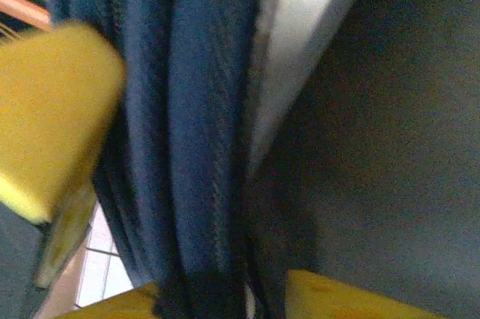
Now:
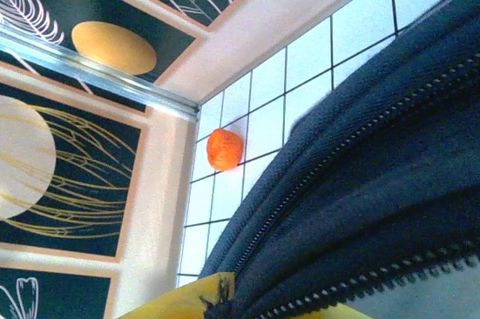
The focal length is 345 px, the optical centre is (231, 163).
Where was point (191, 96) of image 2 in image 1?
hidden
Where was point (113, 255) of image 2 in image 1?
hidden
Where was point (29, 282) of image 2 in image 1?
out of view
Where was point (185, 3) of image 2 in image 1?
out of view
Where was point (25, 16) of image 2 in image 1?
out of view
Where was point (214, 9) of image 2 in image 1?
out of view
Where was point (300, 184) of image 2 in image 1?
moved
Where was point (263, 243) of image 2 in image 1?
on the gripper
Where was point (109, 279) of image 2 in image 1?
hidden
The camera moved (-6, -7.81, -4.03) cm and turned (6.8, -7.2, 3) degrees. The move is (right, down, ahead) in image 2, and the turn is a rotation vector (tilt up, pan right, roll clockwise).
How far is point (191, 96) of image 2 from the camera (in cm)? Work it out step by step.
Same point in image 1: hidden, so can't triangulate
Estimated depth ≈ 88.1 cm
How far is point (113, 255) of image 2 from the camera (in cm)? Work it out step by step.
Same point in image 1: hidden, so can't triangulate
Estimated depth ≈ 73.7 cm
